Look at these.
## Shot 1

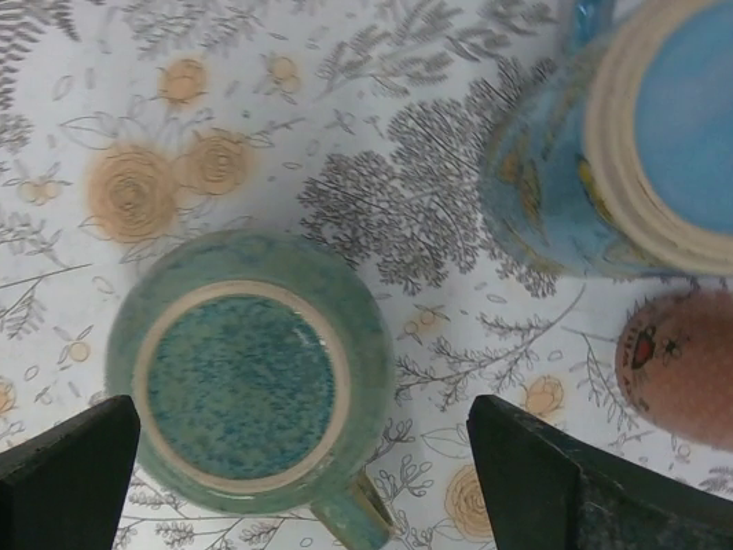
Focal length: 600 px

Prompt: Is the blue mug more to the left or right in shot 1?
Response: left

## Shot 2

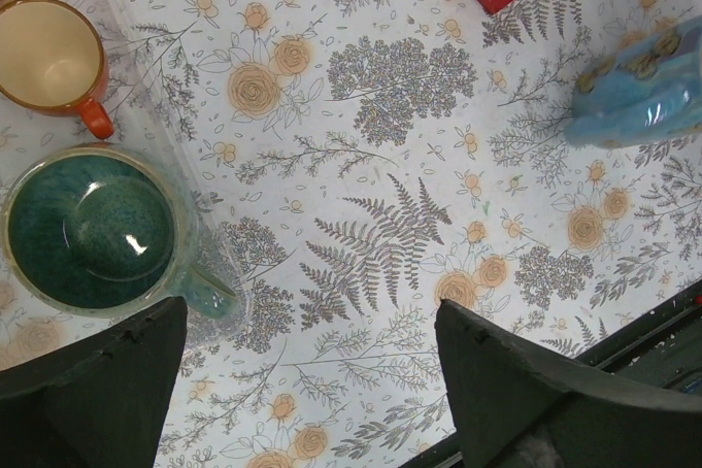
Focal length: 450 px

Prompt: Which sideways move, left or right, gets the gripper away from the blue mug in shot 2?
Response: left

